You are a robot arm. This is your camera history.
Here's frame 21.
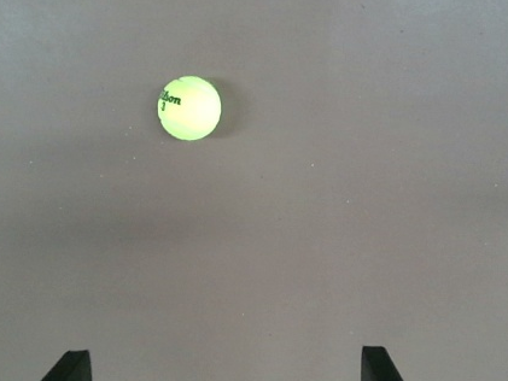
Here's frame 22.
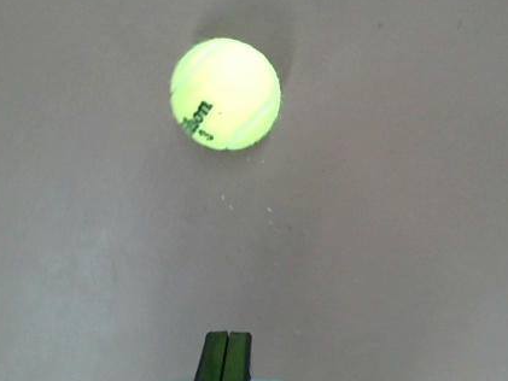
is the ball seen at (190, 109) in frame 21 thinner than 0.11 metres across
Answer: yes
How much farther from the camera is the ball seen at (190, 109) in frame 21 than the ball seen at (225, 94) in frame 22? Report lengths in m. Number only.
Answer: 0.215
